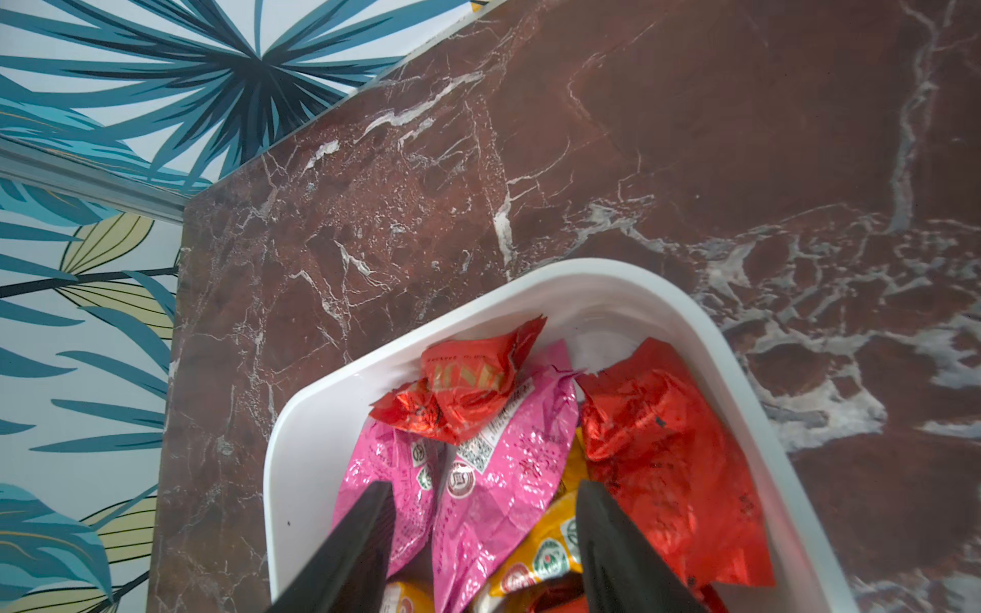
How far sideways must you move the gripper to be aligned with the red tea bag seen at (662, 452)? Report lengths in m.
right: 0.069 metres
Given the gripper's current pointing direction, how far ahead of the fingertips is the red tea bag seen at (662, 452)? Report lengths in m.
~0.032 metres
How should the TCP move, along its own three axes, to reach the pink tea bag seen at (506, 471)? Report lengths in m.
right: 0.010 metres, down: 0.045 metres and forward: 0.044 metres
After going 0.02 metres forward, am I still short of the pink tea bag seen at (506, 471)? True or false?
true
